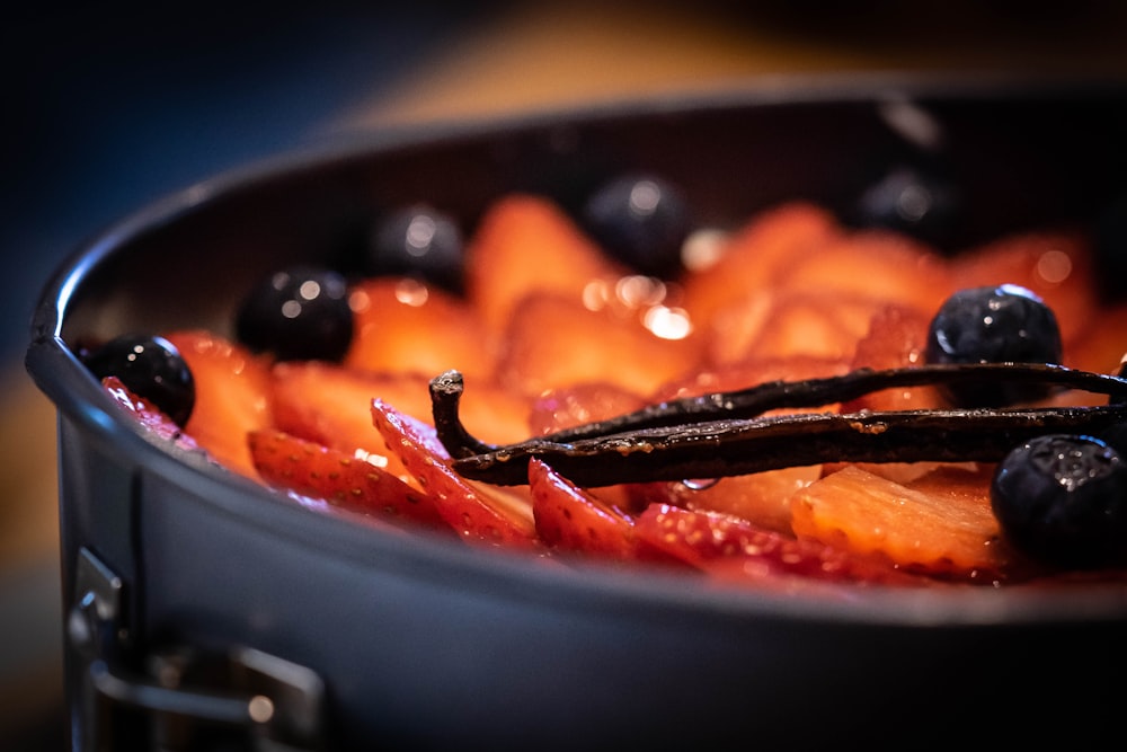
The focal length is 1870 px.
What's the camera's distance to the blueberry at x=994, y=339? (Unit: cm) 23.3 cm
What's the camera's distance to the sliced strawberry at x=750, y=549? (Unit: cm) 18.7 cm
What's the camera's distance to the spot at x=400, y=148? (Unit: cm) 29.9 cm
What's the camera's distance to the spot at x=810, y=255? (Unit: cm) 29.8 cm
